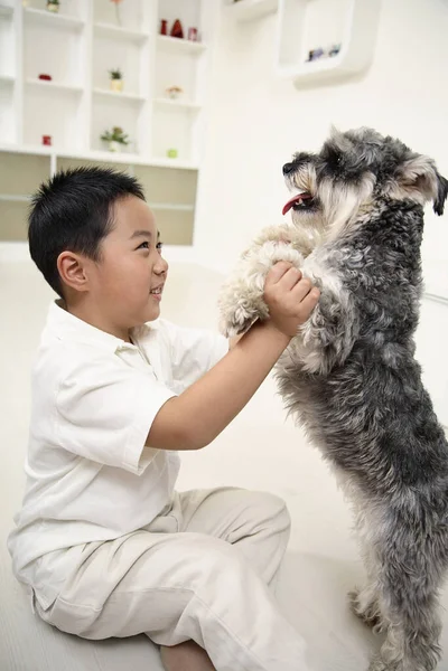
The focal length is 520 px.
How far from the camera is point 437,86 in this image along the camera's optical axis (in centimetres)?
260

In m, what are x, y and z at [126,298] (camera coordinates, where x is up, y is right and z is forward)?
(0.08, -0.20, 1.05)

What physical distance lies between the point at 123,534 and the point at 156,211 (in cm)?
433

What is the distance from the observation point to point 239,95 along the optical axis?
4434 mm

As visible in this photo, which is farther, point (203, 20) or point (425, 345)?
point (203, 20)

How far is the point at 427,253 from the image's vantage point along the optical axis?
2650mm

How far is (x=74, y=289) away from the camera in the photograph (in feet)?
3.55

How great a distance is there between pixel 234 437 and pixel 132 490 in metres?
0.98

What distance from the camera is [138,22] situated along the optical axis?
15.0 feet

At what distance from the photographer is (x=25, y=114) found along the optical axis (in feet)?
14.6

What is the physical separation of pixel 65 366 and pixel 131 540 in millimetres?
371

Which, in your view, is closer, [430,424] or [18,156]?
[430,424]

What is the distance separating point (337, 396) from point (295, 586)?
1.94 feet

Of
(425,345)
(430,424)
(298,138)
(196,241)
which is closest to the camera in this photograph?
(430,424)

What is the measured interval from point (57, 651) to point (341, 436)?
71 cm

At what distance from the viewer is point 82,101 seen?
14.6 ft

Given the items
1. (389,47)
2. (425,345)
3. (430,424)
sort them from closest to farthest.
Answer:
(430,424) < (425,345) < (389,47)

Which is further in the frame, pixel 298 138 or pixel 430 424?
pixel 298 138

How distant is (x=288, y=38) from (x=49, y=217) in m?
3.13

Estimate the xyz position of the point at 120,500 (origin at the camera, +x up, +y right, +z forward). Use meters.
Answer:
(-0.33, -0.21, 1.03)

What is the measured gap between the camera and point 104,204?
3.42 ft

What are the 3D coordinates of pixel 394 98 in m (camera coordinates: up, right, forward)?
(1.31, 0.94, 2.87)

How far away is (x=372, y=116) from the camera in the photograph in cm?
304
